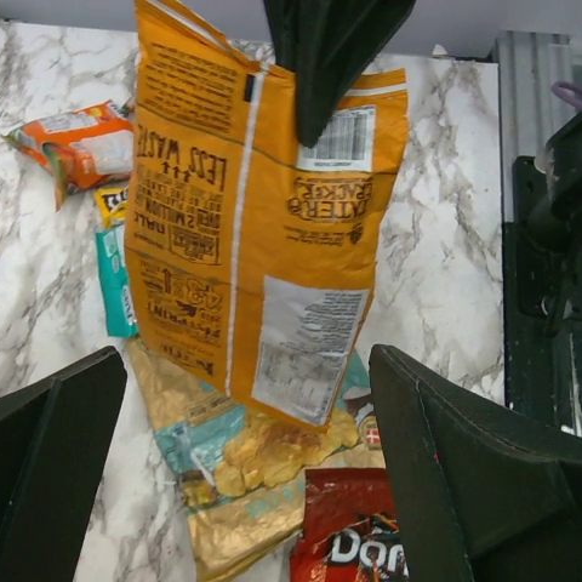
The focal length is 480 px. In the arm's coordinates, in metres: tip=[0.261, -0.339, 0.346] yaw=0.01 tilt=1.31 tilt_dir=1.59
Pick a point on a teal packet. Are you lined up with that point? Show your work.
Teal packet: pixel (109, 239)
Going straight down, the gripper lands at: (273, 457)
Offset right in the picture ≈ -0.177 m
Offset up in the picture ≈ 0.228 m
Picture right, in the arm's axes = (cos(yaw), sin(yaw)) = (cos(0.01), sin(0.01)) = (1.000, 0.010)
Picture up, in the arm's axes = (-sin(yaw), cos(yaw)) = (-0.010, 1.000)
Move = offset right × picture right + offset up × picture up = -0.177 × (1.000, 0.010) + 0.228 × (-0.010, 1.000) = (-0.179, 0.226) m
New position = tip + move = (0.261, -0.339) + (-0.179, 0.226) = (0.082, -0.113) m
Distance to move = √((-0.179)² + 0.226²) = 0.288 m
Lined up (within 0.02 m)? 0.288 ≥ 0.02, so no
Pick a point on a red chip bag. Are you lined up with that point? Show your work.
Red chip bag: pixel (349, 542)
Going straight down, the gripper lands at: (273, 457)
Offset right in the picture ≈ 0.061 m
Offset up in the picture ≈ -0.068 m
Picture right, in the arm's axes = (cos(yaw), sin(yaw)) = (cos(0.01), sin(0.01)) = (1.000, 0.010)
Picture up, in the arm's axes = (-sin(yaw), cos(yaw)) = (-0.010, 1.000)
Move = offset right × picture right + offset up × picture up = 0.061 × (1.000, 0.010) + (-0.068) × (-0.010, 1.000) = (0.062, -0.067) m
New position = tip + move = (0.261, -0.339) + (0.062, -0.067) = (0.323, -0.406) m
Distance to move = √(0.062² + (-0.067)²) = 0.091 m
Lined up (within 0.02 m)? 0.091 ≥ 0.02, so no
